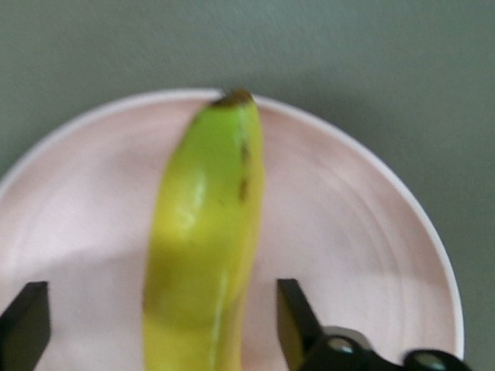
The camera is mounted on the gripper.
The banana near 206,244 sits 0.146 m from the camera.
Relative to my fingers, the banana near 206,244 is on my right.
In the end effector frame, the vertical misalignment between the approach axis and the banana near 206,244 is 0.025 m up.
